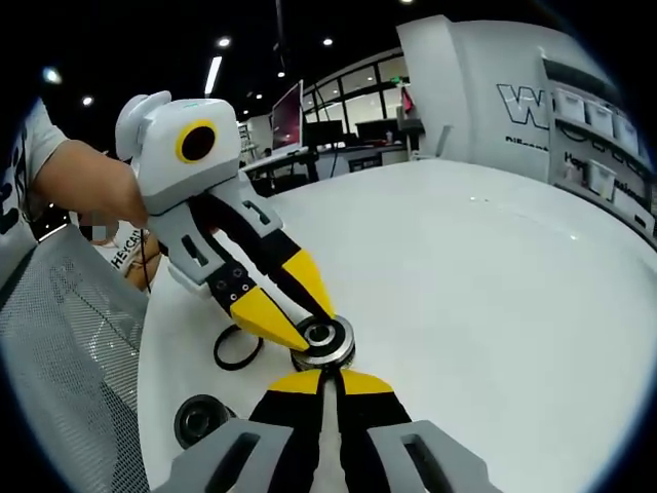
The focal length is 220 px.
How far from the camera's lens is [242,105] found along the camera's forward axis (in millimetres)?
3474

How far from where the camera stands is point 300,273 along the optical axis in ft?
0.446

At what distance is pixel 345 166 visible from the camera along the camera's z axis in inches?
73.55

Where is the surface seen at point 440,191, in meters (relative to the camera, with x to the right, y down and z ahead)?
(0.249, -0.163, 0.425)

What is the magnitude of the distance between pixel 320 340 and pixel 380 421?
71mm

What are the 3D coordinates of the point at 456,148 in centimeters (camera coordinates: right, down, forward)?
(125.1, -114.5, 166.5)

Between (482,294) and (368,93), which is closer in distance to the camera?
(482,294)

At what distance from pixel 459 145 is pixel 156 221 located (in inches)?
92.84

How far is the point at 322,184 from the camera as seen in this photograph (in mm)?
635

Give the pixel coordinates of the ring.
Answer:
(346, 347)

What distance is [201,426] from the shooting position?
7.9 centimetres

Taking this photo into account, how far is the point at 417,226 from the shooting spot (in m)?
0.285

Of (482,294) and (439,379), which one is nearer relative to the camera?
(439,379)

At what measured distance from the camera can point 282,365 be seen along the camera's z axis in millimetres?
135

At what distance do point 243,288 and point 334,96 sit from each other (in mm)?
4589

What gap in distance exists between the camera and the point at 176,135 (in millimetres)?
81

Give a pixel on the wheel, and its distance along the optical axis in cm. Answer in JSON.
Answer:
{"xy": [324, 337], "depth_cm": 12.9}

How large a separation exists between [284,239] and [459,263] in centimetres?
17.4

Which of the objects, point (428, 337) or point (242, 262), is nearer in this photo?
point (428, 337)
